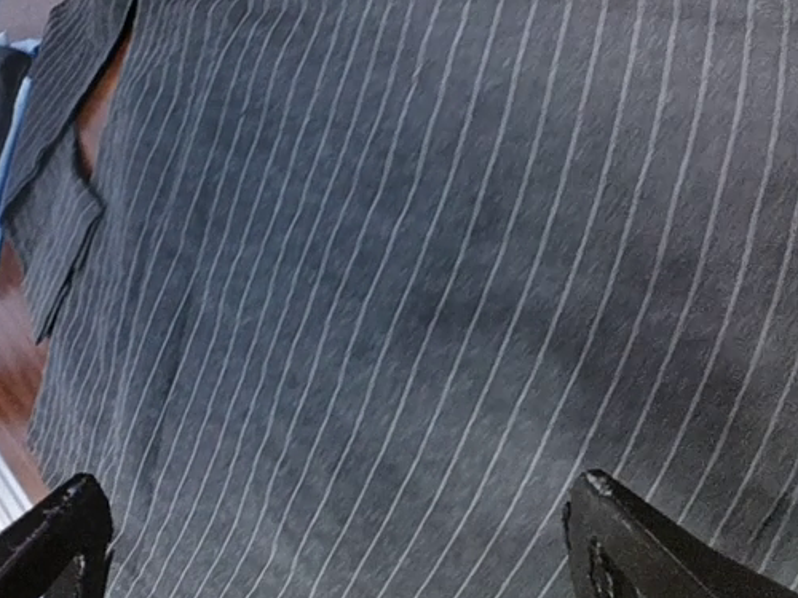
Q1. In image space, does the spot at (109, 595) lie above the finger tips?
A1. No.

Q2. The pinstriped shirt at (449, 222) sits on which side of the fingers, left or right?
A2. Relative to my fingers, the pinstriped shirt at (449, 222) is on my right.

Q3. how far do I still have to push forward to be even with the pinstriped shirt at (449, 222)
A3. Measured along the approach axis, the fingertips are short of the pinstriped shirt at (449, 222) by 0.09 meters.

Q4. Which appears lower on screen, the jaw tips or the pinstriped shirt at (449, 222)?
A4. In the camera image, the jaw tips appear lower than the pinstriped shirt at (449, 222).

